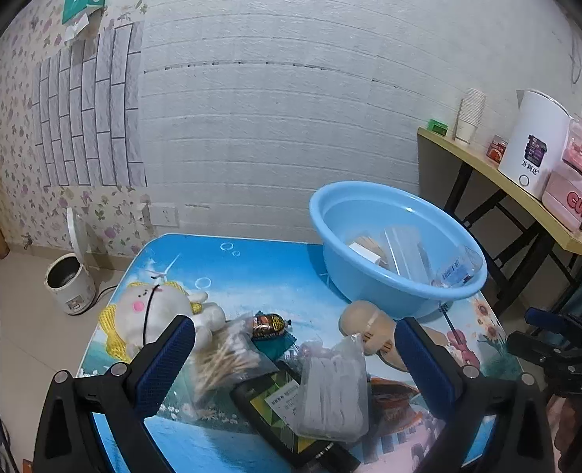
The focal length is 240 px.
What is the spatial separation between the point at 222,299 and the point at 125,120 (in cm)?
71.9

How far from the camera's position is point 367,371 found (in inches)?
8.45

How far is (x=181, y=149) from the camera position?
672 mm

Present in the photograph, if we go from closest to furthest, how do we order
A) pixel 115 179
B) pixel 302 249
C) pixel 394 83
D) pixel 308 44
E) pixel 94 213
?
pixel 302 249
pixel 308 44
pixel 394 83
pixel 115 179
pixel 94 213

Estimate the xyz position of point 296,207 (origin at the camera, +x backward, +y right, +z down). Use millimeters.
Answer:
(-815, 18, -99)

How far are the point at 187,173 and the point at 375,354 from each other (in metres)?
0.74

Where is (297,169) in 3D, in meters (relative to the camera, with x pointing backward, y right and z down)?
(-0.736, 0.019, -0.208)

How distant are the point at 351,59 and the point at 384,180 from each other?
0.41 m

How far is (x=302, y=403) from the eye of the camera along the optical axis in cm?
15.1

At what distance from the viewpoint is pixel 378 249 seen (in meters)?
0.38

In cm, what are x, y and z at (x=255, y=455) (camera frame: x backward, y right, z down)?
(-13.5, -3.0, 17.8)

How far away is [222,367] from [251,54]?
701mm

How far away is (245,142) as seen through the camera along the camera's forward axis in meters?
0.68

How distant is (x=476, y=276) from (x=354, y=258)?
0.530 feet

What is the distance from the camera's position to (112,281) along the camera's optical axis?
0.89 m

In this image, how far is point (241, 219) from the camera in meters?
0.84

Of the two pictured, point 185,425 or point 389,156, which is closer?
point 185,425

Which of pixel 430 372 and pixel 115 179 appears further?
pixel 115 179

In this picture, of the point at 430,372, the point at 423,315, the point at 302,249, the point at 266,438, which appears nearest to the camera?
the point at 430,372

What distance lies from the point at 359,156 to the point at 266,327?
0.65m

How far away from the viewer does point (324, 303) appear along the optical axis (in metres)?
0.29

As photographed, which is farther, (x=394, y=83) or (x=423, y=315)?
(x=394, y=83)

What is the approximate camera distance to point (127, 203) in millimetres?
767
